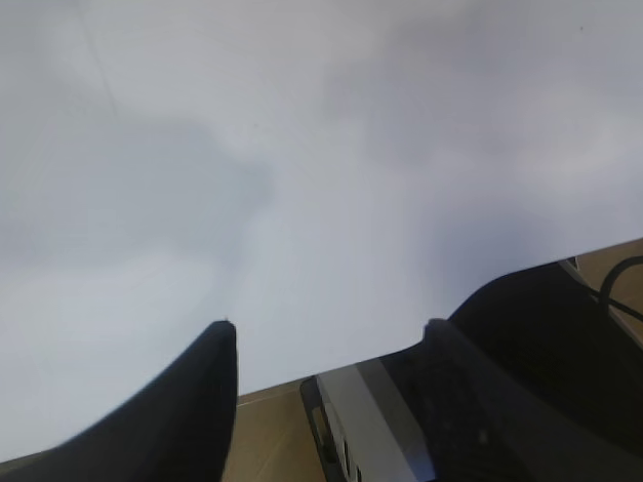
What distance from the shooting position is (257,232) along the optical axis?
24.0 cm

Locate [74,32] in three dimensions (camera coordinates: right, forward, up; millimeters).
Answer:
(-104, 210, 88)

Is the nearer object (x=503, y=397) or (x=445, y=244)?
(x=503, y=397)

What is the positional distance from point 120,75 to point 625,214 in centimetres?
25.6

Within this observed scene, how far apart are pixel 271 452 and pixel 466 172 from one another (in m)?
1.08

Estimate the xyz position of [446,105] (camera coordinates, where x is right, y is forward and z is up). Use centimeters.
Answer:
(6.0, 23.9, 6.5)

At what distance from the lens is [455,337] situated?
10.8cm

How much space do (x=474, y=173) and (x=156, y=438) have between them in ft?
0.69

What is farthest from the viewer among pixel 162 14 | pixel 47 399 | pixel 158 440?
pixel 47 399

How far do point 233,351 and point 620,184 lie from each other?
235mm

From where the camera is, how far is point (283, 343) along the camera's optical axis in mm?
254

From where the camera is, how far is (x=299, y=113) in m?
0.23

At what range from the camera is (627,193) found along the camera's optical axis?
26.3 cm

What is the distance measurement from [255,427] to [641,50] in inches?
43.01

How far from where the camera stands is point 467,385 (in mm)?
90

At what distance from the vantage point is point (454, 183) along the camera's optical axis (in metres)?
0.25

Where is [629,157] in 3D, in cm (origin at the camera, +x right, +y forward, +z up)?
(15.7, 25.9, 4.3)

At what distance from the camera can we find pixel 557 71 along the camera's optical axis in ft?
0.80

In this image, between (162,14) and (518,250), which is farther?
(518,250)

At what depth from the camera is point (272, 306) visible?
24.9cm

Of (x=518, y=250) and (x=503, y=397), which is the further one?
(x=518, y=250)

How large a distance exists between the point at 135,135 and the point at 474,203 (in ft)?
0.54

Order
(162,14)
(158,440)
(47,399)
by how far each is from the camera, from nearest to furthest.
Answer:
(158,440) < (162,14) < (47,399)
